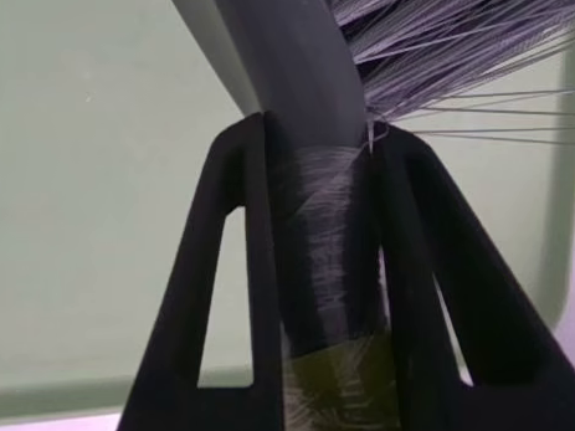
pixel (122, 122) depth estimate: 27.8 cm
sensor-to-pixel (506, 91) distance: 35.9 cm
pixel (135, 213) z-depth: 28.7 cm
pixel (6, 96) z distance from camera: 25.8 cm
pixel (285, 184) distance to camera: 12.2 cm
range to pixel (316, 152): 12.1 cm
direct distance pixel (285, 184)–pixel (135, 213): 17.3 cm
